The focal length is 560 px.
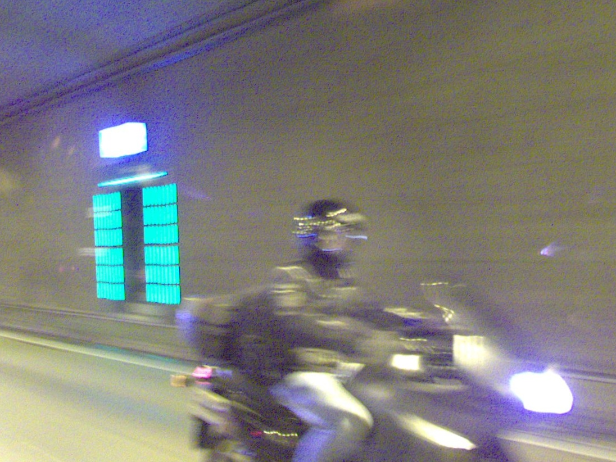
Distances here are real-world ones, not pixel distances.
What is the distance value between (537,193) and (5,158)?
1335cm

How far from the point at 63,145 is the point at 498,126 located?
9.76 meters

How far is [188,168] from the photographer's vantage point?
31.8 ft

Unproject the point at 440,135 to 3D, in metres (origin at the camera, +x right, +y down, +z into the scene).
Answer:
(1.57, -1.10, 6.73)

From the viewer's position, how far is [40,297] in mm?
13316

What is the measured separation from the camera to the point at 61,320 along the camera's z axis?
11.2m

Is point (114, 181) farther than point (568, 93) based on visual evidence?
Yes

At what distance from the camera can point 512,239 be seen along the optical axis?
6276 millimetres

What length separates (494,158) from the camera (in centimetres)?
636

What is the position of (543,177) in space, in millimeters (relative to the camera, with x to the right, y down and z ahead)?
(2498, -544, 6062)

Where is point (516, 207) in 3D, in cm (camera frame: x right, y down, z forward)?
(229, -24, 626)

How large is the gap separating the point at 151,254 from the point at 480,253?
7164mm

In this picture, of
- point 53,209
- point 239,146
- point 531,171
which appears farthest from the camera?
point 53,209

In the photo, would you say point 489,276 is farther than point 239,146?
No

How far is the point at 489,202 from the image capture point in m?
6.44

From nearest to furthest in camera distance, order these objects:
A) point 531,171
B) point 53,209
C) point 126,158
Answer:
point 531,171 < point 126,158 < point 53,209

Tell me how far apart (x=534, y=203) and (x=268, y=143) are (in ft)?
13.0

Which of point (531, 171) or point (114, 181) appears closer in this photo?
point (531, 171)

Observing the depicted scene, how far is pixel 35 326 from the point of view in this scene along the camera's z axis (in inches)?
441

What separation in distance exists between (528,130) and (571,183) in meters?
0.72

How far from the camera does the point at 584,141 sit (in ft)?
19.0

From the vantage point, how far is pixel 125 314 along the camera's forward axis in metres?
11.1

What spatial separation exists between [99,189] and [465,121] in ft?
26.0
